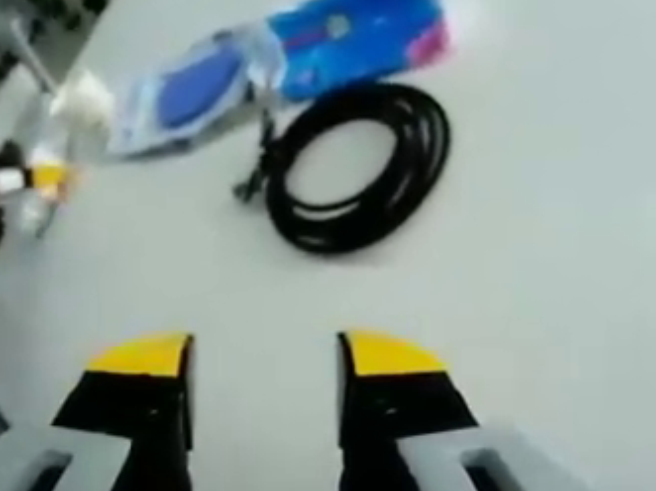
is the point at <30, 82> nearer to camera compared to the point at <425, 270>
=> No.
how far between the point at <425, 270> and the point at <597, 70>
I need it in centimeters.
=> About 13.2 cm, straight-line.
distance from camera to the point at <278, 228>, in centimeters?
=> Approximately 23.7 cm.
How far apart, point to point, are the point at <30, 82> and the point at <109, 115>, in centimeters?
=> 184.2 cm or so.
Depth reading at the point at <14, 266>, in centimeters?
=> I'd estimate 48.5 cm.
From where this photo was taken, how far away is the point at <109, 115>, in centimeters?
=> Somewhere near 39.2 cm.
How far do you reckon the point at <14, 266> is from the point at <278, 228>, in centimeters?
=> The distance is about 48.4 cm.
